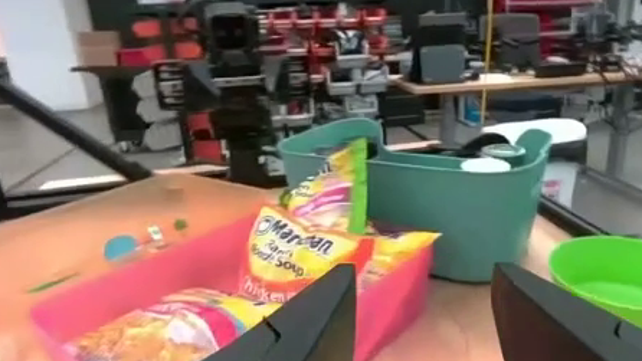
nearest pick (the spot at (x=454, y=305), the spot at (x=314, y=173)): the spot at (x=454, y=305)
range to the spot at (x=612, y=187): 109.3 inches
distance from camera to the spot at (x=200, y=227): 23.9 inches
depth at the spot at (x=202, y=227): 23.9 inches
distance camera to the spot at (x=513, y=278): 3.5 inches
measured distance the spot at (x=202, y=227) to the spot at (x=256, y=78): 7.8 inches
